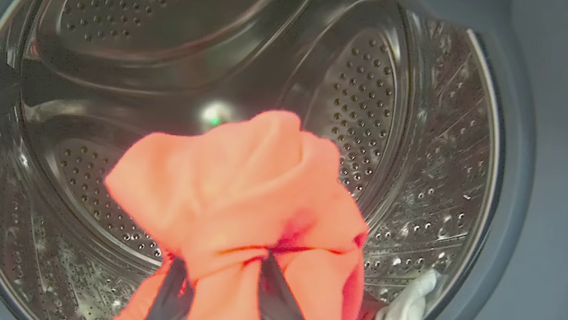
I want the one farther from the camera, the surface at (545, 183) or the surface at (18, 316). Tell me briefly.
It's the surface at (18, 316).
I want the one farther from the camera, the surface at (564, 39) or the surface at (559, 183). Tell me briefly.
It's the surface at (559, 183).
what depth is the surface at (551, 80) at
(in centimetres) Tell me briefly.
Looks like 15.3 cm.
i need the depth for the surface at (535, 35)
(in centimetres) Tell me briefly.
It's 14.7 cm away.
